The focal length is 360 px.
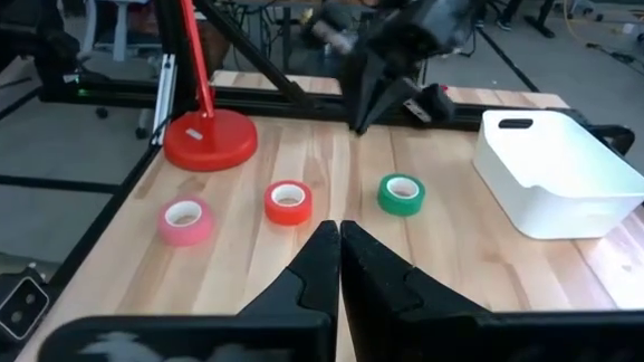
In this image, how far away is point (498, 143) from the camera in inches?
21.74

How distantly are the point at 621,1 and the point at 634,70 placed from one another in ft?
5.51

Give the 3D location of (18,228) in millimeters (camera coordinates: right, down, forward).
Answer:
(-1282, 201, 1487)

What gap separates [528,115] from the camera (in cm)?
56.3

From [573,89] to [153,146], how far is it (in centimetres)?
311.5

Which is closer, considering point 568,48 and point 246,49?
point 246,49

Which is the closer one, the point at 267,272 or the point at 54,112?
the point at 267,272

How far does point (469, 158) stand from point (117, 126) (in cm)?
213.4

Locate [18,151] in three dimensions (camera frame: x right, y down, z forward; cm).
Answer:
(-163.8, -15.9, 190.0)

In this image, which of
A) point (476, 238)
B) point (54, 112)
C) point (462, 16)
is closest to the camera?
point (462, 16)

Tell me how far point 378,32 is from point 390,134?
285mm

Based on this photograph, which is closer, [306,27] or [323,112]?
[306,27]

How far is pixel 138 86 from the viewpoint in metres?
0.68

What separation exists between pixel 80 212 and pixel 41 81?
1130 millimetres

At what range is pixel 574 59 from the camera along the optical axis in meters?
3.23

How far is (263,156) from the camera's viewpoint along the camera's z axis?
22.09 inches

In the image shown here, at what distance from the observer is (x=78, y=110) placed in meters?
2.26

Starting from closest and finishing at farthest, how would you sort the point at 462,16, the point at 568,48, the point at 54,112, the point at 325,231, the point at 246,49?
1. the point at 325,231
2. the point at 462,16
3. the point at 246,49
4. the point at 54,112
5. the point at 568,48

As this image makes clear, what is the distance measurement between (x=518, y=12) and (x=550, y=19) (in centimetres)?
38.4

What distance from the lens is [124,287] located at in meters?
0.37

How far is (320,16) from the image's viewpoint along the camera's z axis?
1.203 ft

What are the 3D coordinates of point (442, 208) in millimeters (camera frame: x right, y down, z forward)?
(162, 37, 493)

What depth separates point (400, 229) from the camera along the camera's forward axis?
0.46 meters
